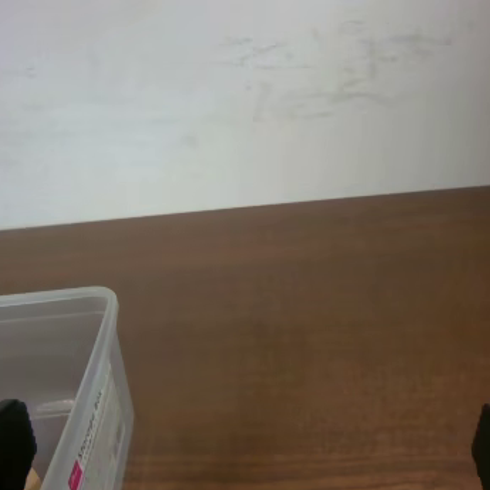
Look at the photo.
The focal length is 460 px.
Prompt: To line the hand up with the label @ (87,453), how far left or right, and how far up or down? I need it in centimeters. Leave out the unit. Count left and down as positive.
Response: 7.3, 9.6

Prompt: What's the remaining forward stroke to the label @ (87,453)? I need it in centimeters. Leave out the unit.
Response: 7.8

